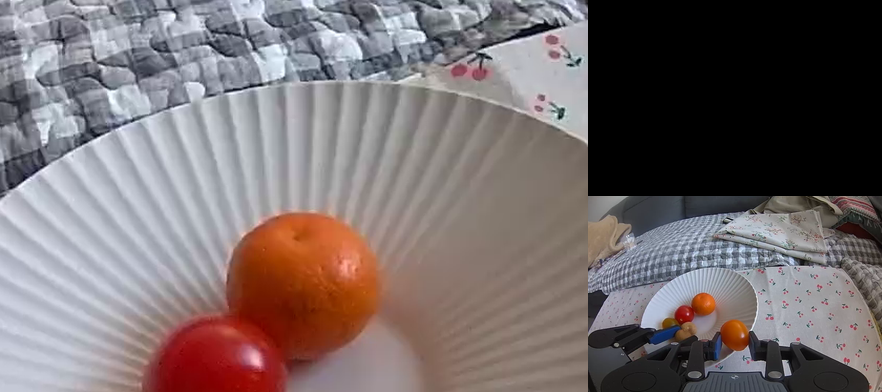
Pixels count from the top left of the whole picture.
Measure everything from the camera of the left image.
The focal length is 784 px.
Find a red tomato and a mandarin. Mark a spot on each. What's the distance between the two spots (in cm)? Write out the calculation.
Red tomato: at (215, 368), depth ≈ 18.6 cm
Mandarin: at (304, 284), depth ≈ 20.4 cm
Difference across the image ≈ 2.9 cm
Depth difference = 20.4 - 18.6 = 1.8 cm
Straight-line distance = sqrt(difference across the image^2 + depth difference^2) = sqrt(2.9^2 + 1.8^2) = 3.4 cm
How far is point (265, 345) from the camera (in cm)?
19.5
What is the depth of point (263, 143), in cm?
26.5
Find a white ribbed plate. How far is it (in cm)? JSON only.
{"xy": [497, 179], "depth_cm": 24.2}
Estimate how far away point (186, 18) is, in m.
0.322
